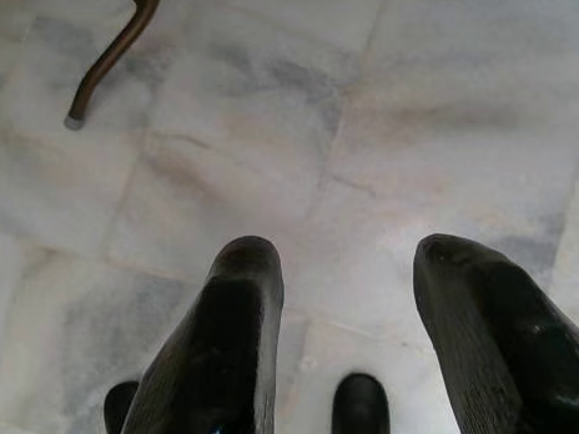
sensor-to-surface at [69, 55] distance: 848 mm
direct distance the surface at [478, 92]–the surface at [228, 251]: 694 mm
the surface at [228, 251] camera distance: 91 mm
